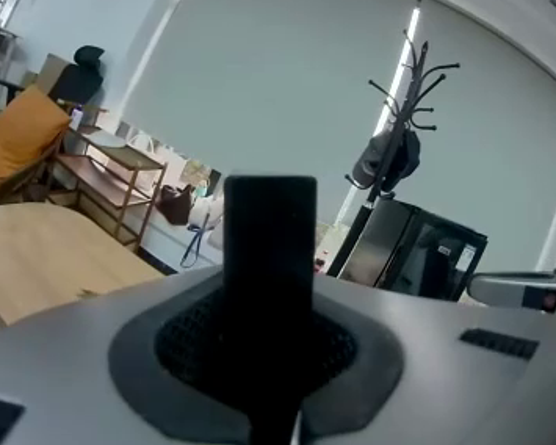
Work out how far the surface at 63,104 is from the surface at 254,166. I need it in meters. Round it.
~1.3 m
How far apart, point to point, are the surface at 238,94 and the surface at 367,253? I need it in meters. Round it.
~1.2 m
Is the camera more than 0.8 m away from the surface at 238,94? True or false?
true
